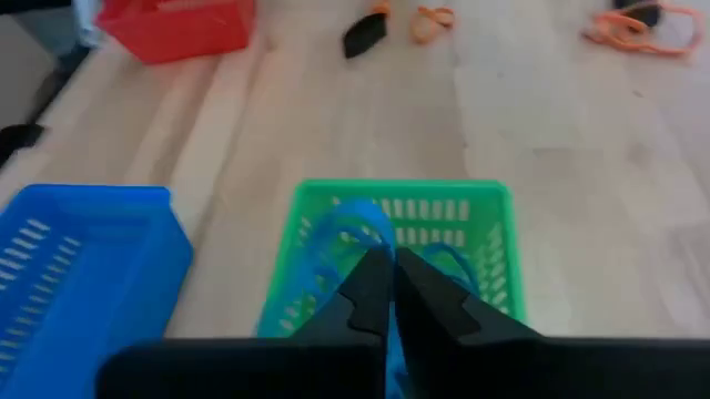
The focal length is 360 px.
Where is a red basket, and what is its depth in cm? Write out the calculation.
Pixel: (166, 29)
Opposite edges: (107, 31), (251, 31)
Size in the image = 251 - 107 = 144 px
Actual size ≈ 14.1 cm
Distance = focal length * actual size / size in the image = 360 * 14.1 / 144 = 35.2 cm
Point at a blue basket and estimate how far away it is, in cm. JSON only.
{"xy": [97, 249], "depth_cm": 26.2}
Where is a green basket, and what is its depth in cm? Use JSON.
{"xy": [455, 212], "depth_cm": 19.7}
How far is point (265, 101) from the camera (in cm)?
33.3
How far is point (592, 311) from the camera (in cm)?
19.4
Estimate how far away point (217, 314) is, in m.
0.225
